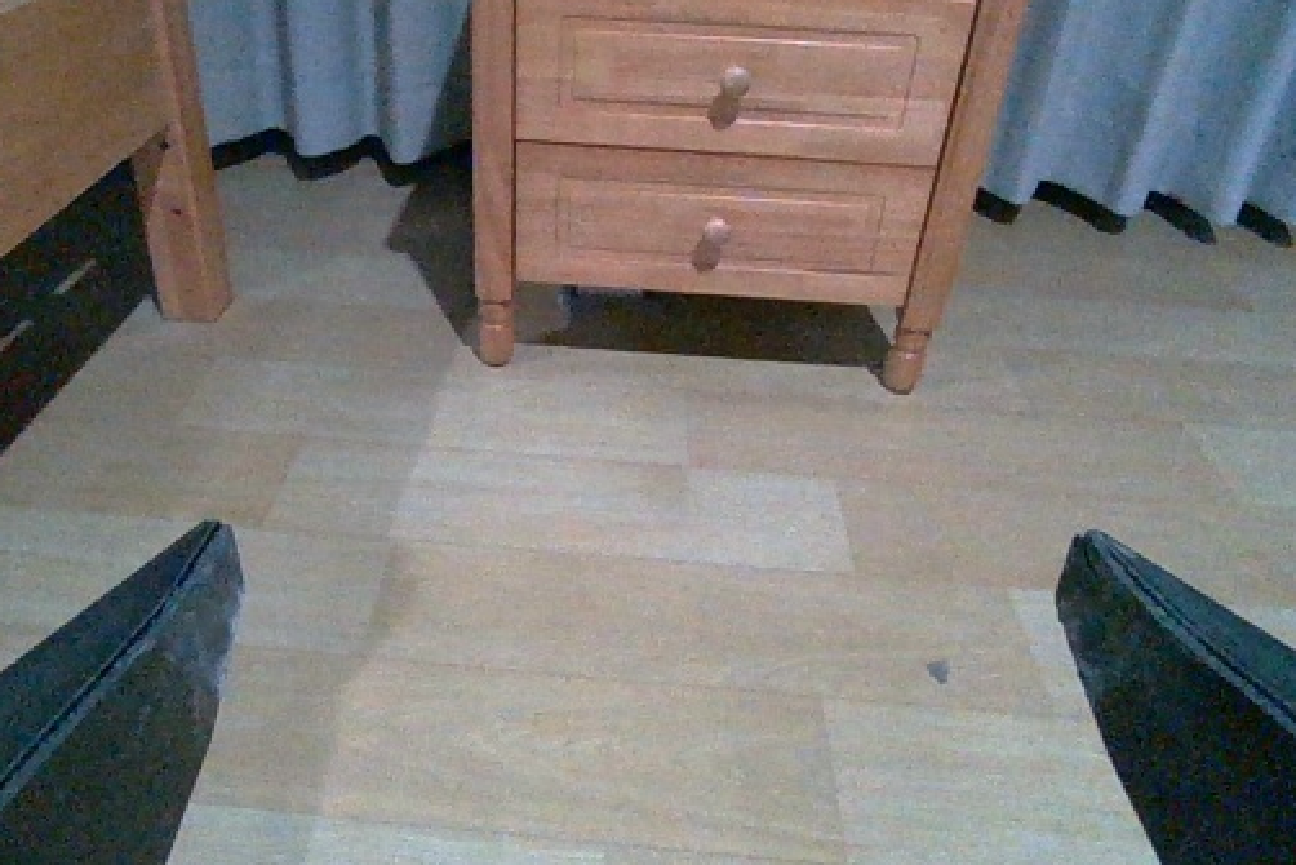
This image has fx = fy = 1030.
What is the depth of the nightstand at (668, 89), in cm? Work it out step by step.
Real size ≈ 42.4 cm
Endpoints: (473, 76), (994, 113)
Apparent size = √((994 − 473)² + (113 − 76)²) = 522 px
Distance = focal length × real size / apparent size = 1030 × 42.4 / 522 = 83.7 cm
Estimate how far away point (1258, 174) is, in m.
1.303
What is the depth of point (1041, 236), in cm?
135.3
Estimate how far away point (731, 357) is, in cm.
106.1
